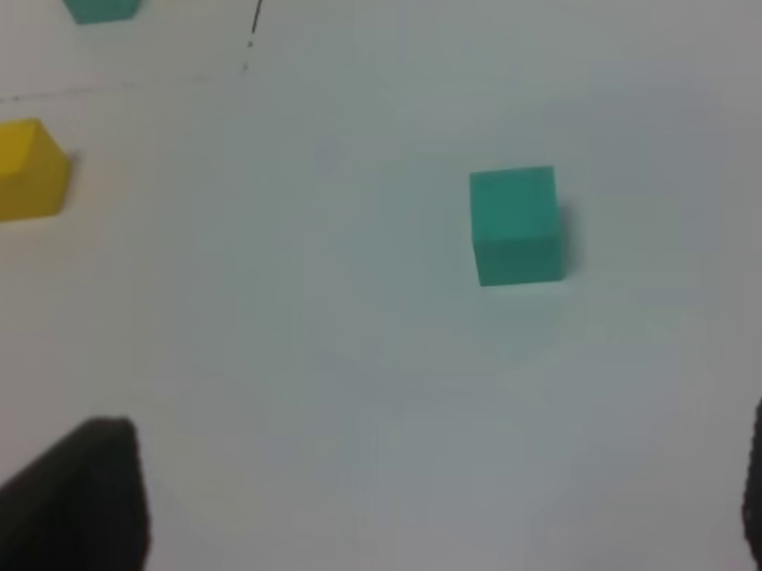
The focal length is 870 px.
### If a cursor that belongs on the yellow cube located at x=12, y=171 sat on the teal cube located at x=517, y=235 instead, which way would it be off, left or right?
Right

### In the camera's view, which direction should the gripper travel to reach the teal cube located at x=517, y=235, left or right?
Right

